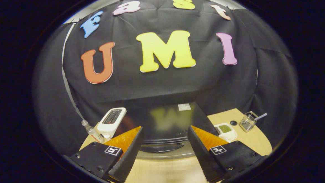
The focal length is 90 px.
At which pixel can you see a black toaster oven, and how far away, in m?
(166,119), 0.296 m

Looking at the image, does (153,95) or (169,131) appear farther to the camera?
(153,95)

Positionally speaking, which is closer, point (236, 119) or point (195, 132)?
point (195, 132)

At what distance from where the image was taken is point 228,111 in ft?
1.691

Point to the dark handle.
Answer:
[162, 149]

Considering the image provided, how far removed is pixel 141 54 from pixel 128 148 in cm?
54.7

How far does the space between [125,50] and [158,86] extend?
346mm

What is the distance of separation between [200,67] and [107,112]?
652 mm

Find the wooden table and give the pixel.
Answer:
[163,172]

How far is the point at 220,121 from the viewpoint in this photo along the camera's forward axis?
449 mm

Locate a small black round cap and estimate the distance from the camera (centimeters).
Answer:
(233, 123), 38.8 centimeters

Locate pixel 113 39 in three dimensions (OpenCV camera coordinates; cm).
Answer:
(-33.5, -40.9, 43.9)

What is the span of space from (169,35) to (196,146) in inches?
24.38

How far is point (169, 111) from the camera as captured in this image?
0.343m

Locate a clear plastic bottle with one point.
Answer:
(89, 129)

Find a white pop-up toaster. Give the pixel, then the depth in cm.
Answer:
(112, 120), 36.2 cm

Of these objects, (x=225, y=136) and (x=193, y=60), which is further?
(x=193, y=60)

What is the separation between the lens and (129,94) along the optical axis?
22.33 inches

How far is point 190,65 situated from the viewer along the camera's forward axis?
52.1 cm

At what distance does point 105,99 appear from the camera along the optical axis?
0.564 m

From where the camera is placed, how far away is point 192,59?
51.0 cm

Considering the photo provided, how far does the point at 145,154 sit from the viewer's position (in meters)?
0.273

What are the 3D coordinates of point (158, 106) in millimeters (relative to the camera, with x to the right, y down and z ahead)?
(-26, 112, 593)
